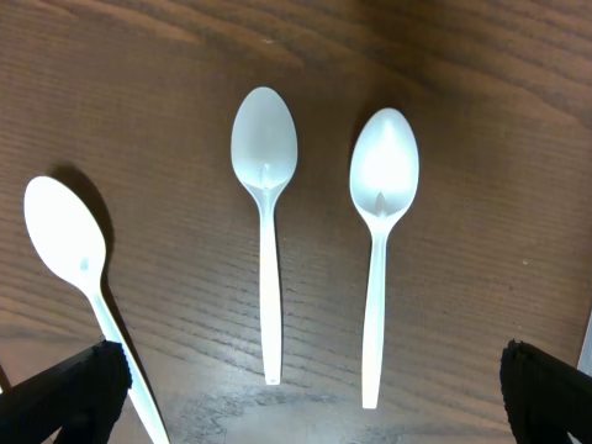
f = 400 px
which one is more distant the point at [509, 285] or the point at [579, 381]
Looks like the point at [509, 285].
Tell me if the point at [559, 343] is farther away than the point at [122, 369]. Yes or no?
Yes
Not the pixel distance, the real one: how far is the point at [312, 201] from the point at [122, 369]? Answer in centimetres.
Best guess: 15.0 cm.
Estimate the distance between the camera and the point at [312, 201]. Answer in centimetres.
It's 23.1 cm away.
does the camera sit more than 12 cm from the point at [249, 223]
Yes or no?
Yes
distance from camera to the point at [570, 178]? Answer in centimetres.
About 22.5 cm from the camera.
